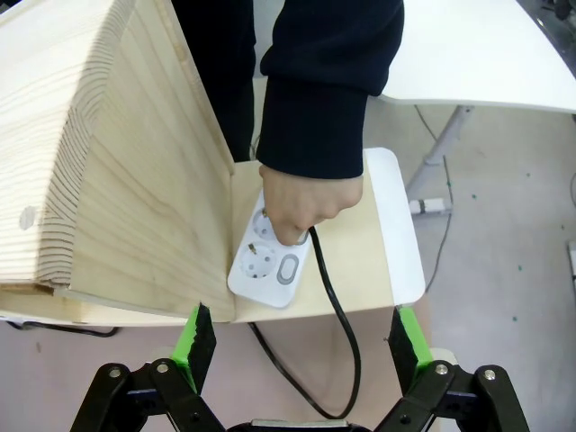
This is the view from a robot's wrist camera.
Relative to the camera, point (475,139) sits at a depth of 147.5 cm.
From the viewpoint of this photo, point (427,30) is 58.1 cm away.
Point (325,134) has a depth from the camera of 22.8 cm.
Point (457,59) and point (336,243) differ in depth, and the closer of them is point (336,243).
Relative to the camera, point (451,179) sits at a depth of 140.6 cm.
From the viewpoint of this photo, point (352,355) is 37.7 cm away.
